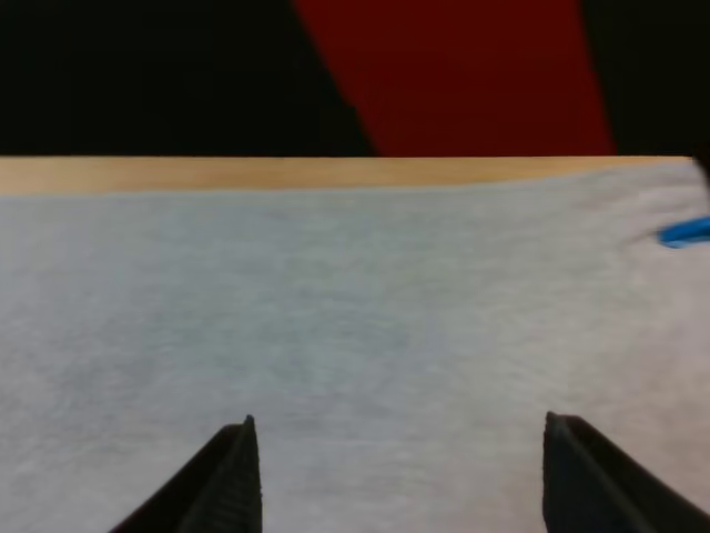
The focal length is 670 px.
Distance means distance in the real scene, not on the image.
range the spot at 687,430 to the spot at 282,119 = 0.398 metres.
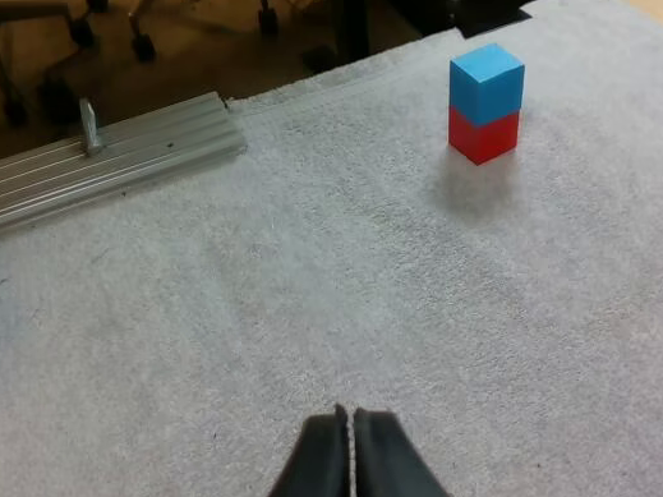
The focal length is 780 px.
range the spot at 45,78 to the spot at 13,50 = 0.233 metres.
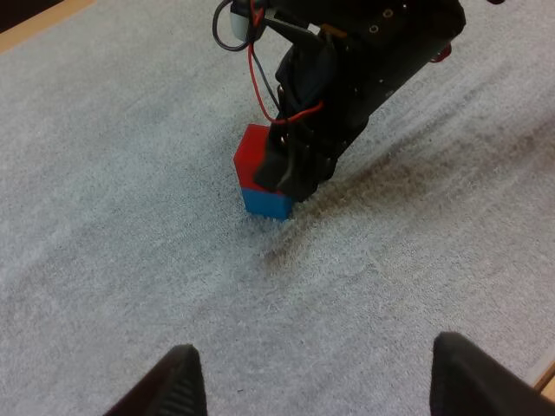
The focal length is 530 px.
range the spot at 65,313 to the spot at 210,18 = 0.395 metres.
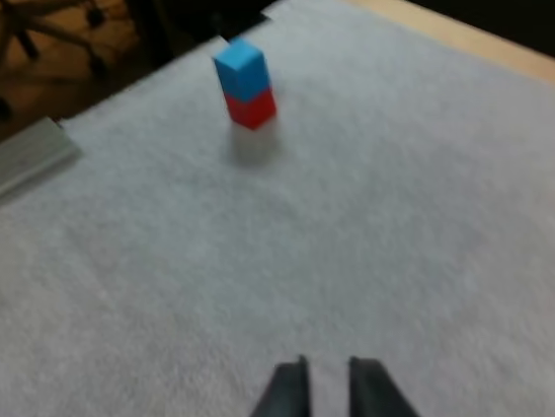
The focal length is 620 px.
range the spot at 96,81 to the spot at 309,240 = 1.821 metres.
